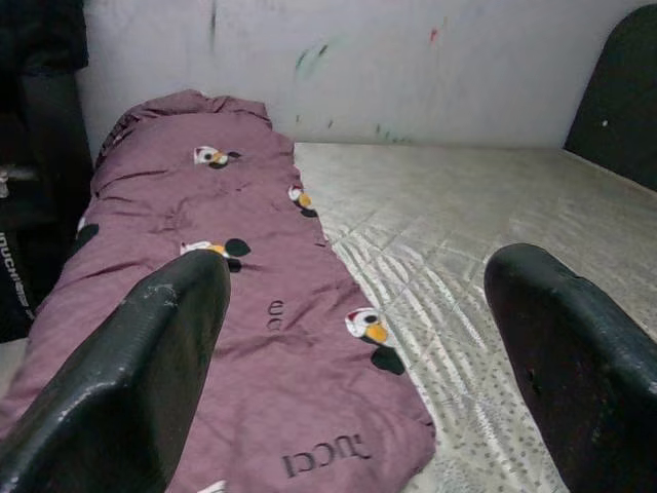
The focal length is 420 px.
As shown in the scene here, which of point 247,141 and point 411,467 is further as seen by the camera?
point 247,141

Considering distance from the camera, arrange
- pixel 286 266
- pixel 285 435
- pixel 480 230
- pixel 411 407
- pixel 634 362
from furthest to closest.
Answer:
pixel 480 230, pixel 286 266, pixel 411 407, pixel 285 435, pixel 634 362

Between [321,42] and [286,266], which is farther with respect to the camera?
[321,42]

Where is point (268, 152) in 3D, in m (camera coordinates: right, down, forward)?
(-0.177, -0.267, 1.210)

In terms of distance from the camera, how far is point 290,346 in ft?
1.954

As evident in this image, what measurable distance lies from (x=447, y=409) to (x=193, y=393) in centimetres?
54.4

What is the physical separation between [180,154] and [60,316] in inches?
23.28

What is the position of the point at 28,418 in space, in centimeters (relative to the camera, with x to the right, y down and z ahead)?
(-3.9, 2.2, 5.4)

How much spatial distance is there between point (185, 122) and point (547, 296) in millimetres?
1279

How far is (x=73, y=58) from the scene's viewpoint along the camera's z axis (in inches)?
37.87

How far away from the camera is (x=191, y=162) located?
1.100m

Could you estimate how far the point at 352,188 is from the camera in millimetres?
1168

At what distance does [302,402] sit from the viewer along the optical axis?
47.6 centimetres

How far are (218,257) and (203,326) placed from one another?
1.8 cm

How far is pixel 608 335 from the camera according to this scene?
0.209 feet

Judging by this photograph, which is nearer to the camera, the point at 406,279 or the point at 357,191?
the point at 406,279

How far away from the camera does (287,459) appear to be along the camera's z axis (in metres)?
0.412

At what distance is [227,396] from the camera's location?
514 mm

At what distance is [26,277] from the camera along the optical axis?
40.44 inches

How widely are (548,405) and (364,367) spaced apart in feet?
1.696

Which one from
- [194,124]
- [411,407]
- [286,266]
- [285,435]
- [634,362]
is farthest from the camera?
[194,124]

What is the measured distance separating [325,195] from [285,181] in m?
0.112

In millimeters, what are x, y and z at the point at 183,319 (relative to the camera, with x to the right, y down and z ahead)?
(-26, 13, 75)
